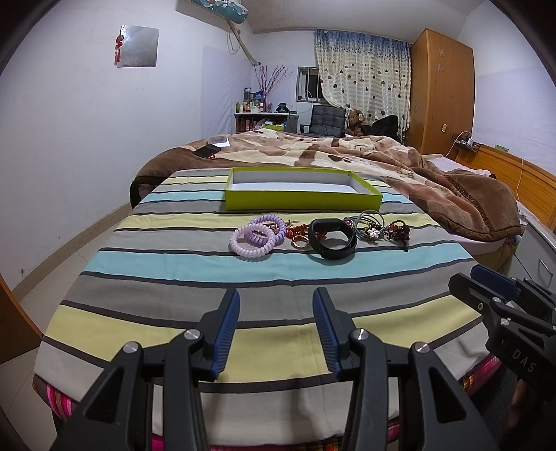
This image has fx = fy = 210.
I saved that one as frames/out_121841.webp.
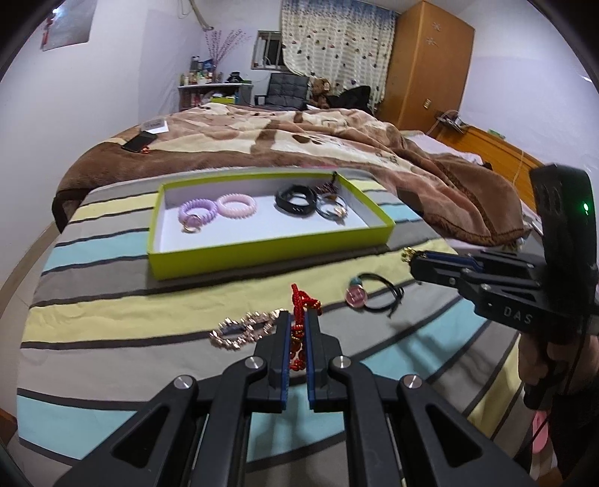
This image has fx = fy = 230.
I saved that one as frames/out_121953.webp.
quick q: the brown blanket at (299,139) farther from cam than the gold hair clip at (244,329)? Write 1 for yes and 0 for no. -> 1
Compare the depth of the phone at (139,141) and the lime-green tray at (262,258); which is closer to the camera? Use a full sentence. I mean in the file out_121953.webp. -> Comparing how far the phone at (139,141) and the lime-green tray at (262,258) are from the camera, the nearer is the lime-green tray.
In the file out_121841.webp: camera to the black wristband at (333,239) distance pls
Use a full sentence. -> The camera sees the black wristband at (333,239) at a depth of 27.7 centimetres.
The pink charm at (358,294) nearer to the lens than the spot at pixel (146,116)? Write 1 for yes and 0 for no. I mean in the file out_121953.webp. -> 1
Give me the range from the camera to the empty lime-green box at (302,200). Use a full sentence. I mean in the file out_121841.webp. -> The range from the camera to the empty lime-green box at (302,200) is 34.0 centimetres.
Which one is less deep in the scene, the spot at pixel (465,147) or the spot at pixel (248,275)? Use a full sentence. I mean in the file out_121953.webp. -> Of the spot at pixel (248,275) and the spot at pixel (465,147), the one nearer the lens is the spot at pixel (248,275).
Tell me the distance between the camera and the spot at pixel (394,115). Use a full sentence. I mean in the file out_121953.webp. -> Looking through the camera, the spot at pixel (394,115) is about 166.2 centimetres away.
